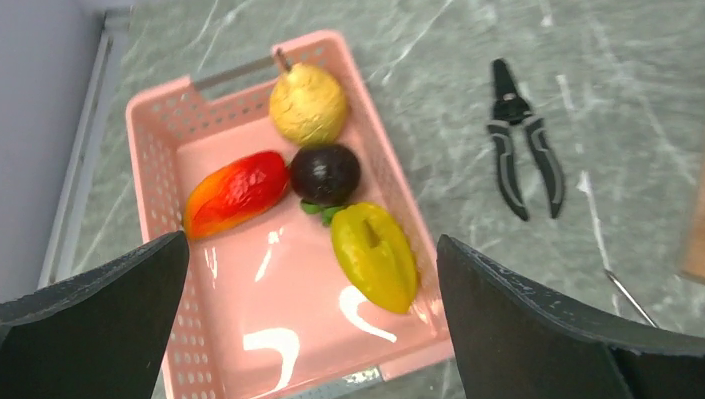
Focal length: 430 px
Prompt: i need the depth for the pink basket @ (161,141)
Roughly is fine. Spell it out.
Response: Forty-two centimetres.

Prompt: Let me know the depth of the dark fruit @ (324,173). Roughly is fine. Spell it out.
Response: Thirty-seven centimetres.

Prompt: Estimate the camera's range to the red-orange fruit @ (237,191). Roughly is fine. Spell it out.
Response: Thirty-eight centimetres.

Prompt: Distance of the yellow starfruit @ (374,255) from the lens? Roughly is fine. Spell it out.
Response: Thirty-five centimetres.

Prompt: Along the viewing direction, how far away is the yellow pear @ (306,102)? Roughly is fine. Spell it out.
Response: Thirty-eight centimetres.

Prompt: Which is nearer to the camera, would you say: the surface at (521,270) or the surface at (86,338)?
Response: The surface at (86,338).

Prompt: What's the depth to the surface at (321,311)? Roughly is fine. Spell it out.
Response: Thirty-eight centimetres.

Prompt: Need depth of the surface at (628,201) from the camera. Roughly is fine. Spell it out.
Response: Forty centimetres.

